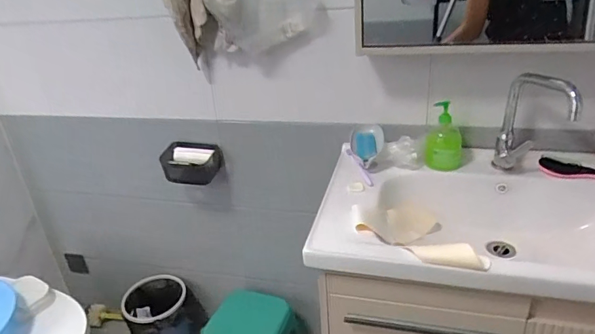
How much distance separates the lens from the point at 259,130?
117.5 centimetres

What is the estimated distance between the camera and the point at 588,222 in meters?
0.942

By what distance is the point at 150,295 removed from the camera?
147.7 cm

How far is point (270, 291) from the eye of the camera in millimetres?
1447

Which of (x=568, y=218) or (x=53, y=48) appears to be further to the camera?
(x=53, y=48)

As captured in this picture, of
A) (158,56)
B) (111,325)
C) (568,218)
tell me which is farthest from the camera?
(111,325)

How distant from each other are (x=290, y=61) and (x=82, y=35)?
1.778 ft

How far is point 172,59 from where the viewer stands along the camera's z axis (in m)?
1.131

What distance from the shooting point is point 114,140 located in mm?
1329

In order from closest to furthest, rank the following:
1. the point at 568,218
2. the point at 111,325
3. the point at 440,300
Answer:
the point at 440,300
the point at 568,218
the point at 111,325

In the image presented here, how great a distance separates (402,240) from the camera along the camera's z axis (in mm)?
960

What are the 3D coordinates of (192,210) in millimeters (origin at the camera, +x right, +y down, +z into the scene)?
(-328, 137, 1395)

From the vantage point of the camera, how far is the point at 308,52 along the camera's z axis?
3.708 ft

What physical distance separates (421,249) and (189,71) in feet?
2.406

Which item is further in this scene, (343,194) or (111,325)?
(111,325)

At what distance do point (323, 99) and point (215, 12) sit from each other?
0.504 metres

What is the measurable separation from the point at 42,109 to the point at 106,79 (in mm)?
258

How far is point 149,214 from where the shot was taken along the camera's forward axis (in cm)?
145.0

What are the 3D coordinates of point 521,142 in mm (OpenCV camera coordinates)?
(502, -55, 993)

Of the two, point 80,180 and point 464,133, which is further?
point 80,180

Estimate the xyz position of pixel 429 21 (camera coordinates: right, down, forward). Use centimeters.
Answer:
(58.1, -63.9, 195.4)

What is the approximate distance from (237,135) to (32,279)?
69.5cm

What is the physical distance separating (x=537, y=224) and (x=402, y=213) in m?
0.298
